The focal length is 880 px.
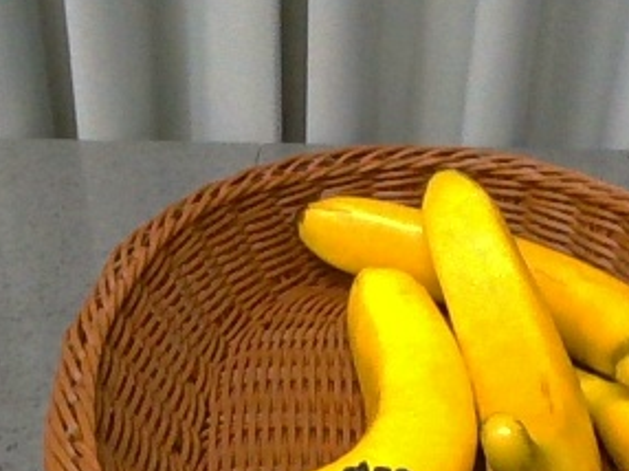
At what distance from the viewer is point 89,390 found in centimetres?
26.8

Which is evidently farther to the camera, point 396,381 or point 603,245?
point 603,245

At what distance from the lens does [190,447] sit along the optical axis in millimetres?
318

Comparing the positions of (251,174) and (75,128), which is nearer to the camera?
(251,174)

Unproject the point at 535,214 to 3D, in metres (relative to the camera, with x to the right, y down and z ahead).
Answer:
(0.106, -0.010, 0.430)

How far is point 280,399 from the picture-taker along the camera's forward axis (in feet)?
1.147

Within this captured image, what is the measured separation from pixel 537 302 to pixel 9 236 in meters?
0.310

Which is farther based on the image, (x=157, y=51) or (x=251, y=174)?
(x=157, y=51)

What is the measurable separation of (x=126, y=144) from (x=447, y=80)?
242 millimetres

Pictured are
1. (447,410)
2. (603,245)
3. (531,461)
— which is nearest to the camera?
(531,461)

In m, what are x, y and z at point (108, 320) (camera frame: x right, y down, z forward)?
(-0.073, 0.030, 0.307)

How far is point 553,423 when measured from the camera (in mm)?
277

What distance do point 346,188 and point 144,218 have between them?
14.7 centimetres

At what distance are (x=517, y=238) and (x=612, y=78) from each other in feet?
1.039

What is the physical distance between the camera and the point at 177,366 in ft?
1.114

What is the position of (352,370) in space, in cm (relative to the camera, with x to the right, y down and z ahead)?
(1.6, 5.8, 37.0)

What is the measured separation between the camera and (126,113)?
65.8 centimetres

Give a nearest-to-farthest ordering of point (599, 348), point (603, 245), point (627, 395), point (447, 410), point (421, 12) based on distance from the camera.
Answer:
point (447, 410) → point (627, 395) → point (599, 348) → point (603, 245) → point (421, 12)

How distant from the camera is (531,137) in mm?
683

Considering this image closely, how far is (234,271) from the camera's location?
0.407m

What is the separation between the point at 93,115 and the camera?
655mm

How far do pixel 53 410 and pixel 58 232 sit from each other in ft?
0.876

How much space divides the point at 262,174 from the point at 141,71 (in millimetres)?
266
